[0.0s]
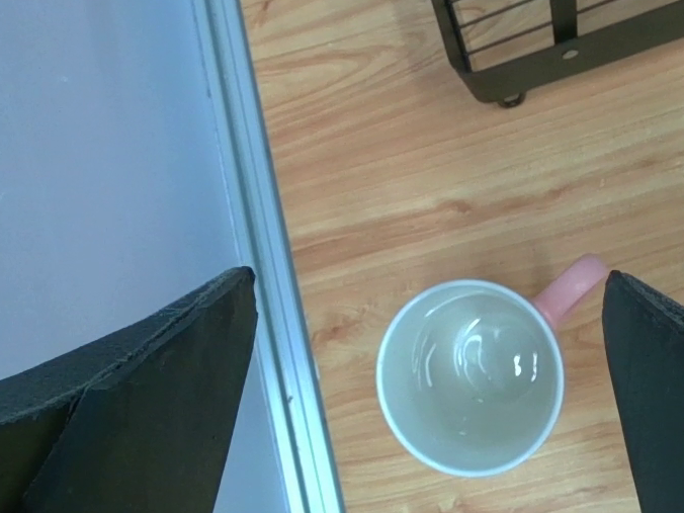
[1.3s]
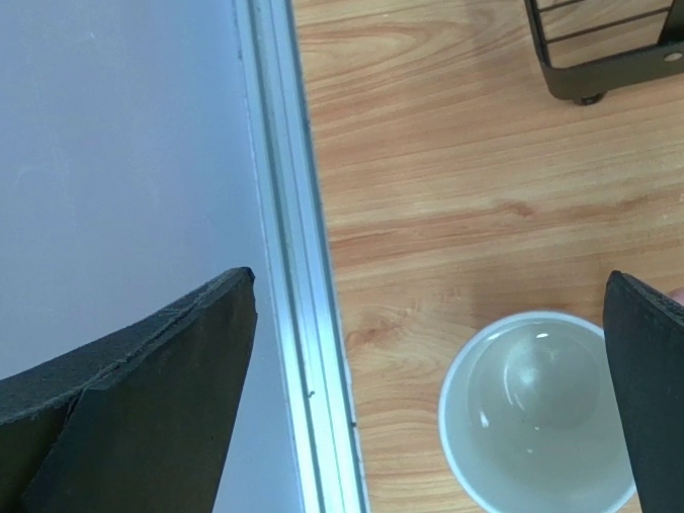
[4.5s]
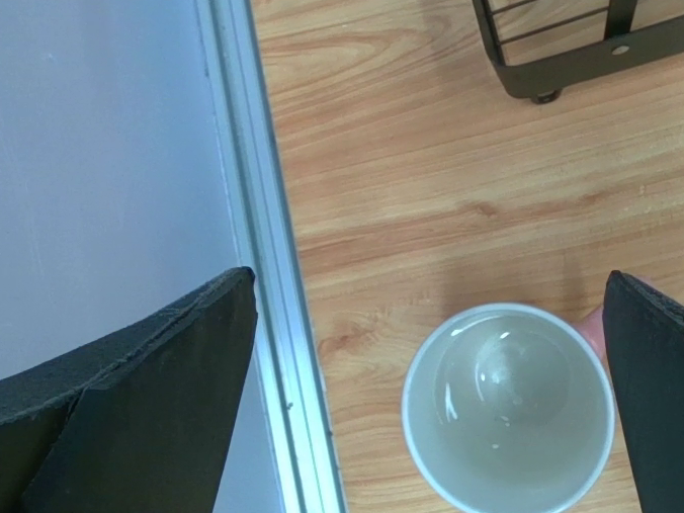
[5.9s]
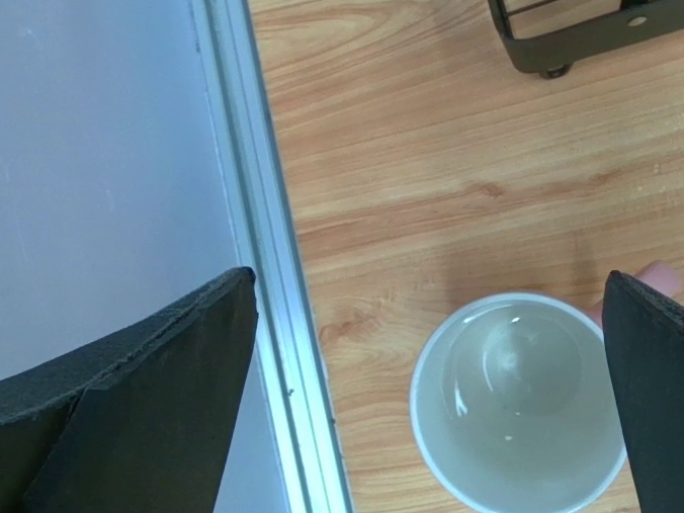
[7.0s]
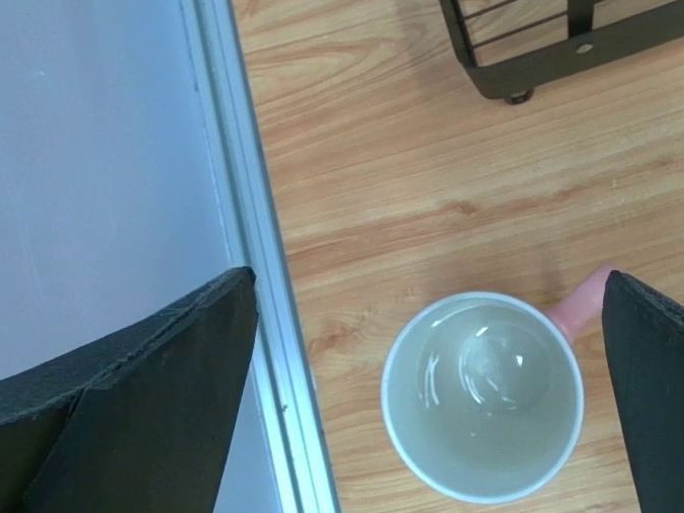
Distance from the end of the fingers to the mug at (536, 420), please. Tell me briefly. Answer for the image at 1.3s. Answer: Around 220 mm, I'd say.
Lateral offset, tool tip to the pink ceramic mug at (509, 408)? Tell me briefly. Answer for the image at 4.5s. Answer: Approximately 40 mm to the right.
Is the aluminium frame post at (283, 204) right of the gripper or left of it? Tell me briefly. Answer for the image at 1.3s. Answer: Left, judging by the image.
